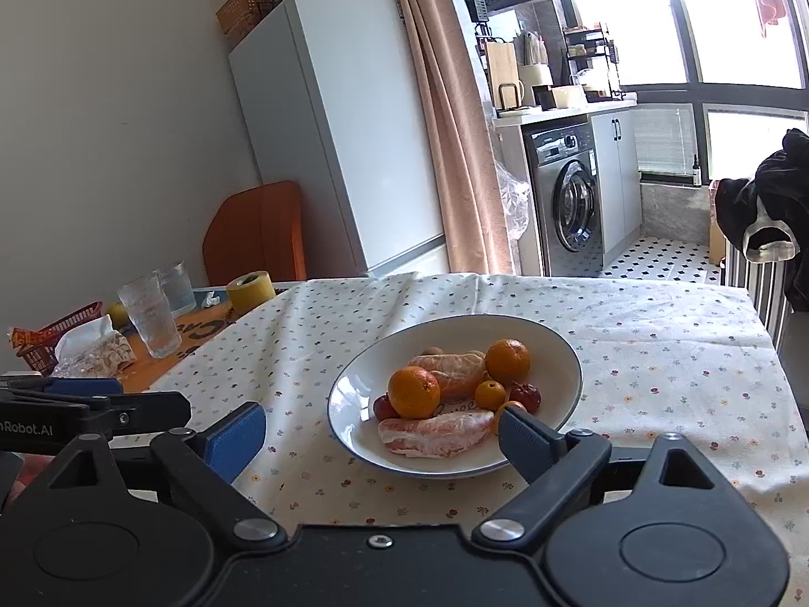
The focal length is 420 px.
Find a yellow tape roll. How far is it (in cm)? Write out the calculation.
Location: (250, 290)
Edges: (231, 301), (270, 279)
Size in the image = sqrt((270 - 231)^2 + (301 - 279)^2) = 45 px
Real size ≈ 7.7 cm
Distance from the camera = focal length * real size / size in the image = 420 * 7.7 / 45 = 71.9 cm
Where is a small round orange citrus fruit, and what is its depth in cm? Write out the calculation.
Location: (412, 389)
Edges: (387, 392), (440, 392)
Size in the image = 440 - 387 = 53 px
Real size ≈ 4.2 cm
Distance from the camera = focal length * real size / size in the image = 420 * 4.2 / 53 = 33.3 cm
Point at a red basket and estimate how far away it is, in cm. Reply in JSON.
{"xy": [40, 358], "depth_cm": 62.2}
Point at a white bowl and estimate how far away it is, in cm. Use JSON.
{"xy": [557, 376], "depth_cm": 31.4}
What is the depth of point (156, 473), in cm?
7.6
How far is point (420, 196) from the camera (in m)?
1.276
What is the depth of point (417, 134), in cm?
122.5
